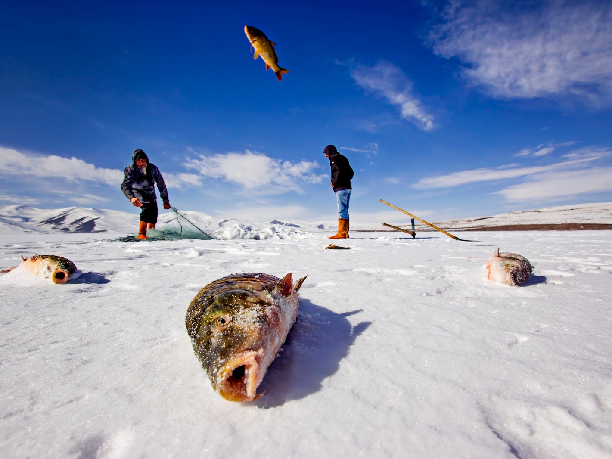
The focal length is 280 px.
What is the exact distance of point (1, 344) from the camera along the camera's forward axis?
138 cm

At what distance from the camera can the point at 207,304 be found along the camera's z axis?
51.8 inches

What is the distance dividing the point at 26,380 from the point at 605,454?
6.65 feet

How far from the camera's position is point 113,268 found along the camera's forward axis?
332 cm

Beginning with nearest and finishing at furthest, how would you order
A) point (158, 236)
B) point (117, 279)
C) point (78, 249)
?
point (117, 279)
point (78, 249)
point (158, 236)

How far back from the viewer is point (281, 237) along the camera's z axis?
31.9ft

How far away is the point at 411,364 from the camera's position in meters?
1.35

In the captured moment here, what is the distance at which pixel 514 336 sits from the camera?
1623 mm

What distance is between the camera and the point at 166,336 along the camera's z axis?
62.2 inches

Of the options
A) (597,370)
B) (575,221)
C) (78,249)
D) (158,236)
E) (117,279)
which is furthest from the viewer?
(575,221)

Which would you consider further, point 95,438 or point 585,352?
point 585,352

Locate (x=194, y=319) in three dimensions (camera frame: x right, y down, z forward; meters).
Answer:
(-0.52, 0.42, 1.30)

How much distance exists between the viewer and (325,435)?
918mm

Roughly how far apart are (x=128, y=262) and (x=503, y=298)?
4280mm

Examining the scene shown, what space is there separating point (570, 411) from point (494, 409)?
246 mm

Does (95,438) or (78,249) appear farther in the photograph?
(78,249)

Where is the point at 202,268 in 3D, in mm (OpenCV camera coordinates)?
(-1329, 500, 3557)

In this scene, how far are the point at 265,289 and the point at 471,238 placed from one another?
1074cm

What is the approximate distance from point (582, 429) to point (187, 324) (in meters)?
1.51

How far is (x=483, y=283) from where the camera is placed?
2.78m

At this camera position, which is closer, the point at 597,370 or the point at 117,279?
the point at 597,370

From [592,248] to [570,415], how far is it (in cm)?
644

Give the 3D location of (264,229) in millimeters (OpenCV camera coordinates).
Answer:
(-1487, 13, 9829)
